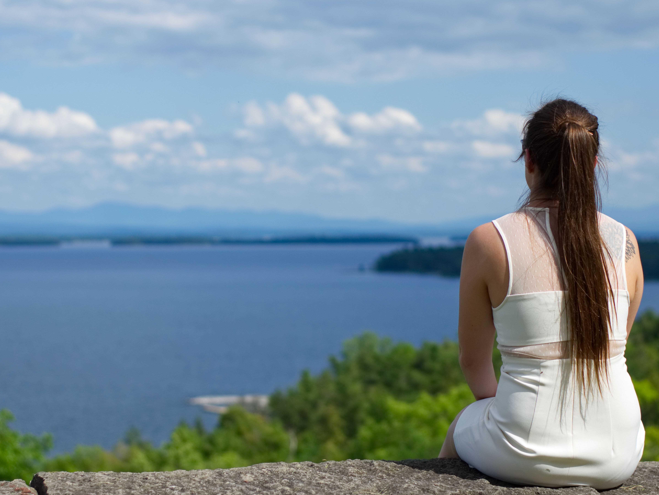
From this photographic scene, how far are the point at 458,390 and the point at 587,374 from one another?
37.5 meters

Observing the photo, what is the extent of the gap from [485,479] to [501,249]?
38.7 inches

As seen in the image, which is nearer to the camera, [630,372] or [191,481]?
[191,481]

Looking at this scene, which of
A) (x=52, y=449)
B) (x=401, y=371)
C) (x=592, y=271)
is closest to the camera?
(x=592, y=271)

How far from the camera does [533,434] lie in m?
2.82

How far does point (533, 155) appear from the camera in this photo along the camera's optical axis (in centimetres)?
299

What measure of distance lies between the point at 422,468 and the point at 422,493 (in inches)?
14.0

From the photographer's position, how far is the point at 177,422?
58.7 metres

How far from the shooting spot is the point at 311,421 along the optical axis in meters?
53.1

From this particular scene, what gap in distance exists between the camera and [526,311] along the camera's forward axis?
9.16 ft

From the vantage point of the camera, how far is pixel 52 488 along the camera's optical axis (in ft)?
9.27

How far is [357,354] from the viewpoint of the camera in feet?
226

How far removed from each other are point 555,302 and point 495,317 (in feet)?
0.79

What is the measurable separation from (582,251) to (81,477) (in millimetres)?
2224

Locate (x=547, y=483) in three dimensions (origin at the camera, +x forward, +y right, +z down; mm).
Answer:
(2945, 880, 950)

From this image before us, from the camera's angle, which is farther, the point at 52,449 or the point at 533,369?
the point at 52,449

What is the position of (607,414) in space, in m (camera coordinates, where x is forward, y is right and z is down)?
(2.85, 1.08, 0.65)

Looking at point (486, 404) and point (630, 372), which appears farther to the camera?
point (630, 372)

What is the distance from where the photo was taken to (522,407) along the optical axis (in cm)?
282

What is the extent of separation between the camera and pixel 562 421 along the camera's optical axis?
9.24ft

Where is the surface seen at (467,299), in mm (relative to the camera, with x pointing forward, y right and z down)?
(2934, 559, 211)

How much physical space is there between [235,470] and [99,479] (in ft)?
1.89

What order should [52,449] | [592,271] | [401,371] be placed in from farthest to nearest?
[401,371]
[52,449]
[592,271]
